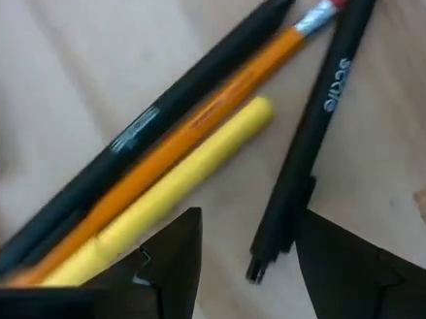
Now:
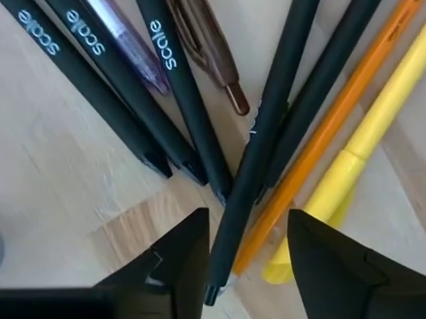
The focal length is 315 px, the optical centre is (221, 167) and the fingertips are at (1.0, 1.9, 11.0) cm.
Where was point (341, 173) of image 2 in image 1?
[85, 255]
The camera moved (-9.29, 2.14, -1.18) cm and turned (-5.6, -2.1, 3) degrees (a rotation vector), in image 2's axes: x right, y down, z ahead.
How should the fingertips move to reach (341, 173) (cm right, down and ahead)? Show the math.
In image 1: (85, 255)
Lens distortion: small
With the camera's turn undone = (85, 255) rotated by (5.6, 2.1, -3) degrees = (105, 228)
Shift in x = 105 - 341 = -236 px
Pixels from centre = 105 - 221 = -116 px
Depth = (focal length × move right - pixels from centre × move ahead) / shift = (315 × (-9.29) - (-116) × (-1.18)) / (-236) = (-2926.35 - 136.88) / (-236) = -3063.23 / (-236) = 13.0 cm
Right of the camera = (x - centre x) × depth / focal length = (341 - 221) × 13.0 / 315 = 5.0 cm
Down from the camera = (y - centre y) × depth / focal length = (173 - 167) × 13.0 / 315 = 0.2 cm
From the fingertips = (right, down, depth) - fingertips = (5.0, 0.2, 13.0) - (1.0, 1.9, 11.0) = (4.0, -1.7, 2.0) cm
Between the fingers? no
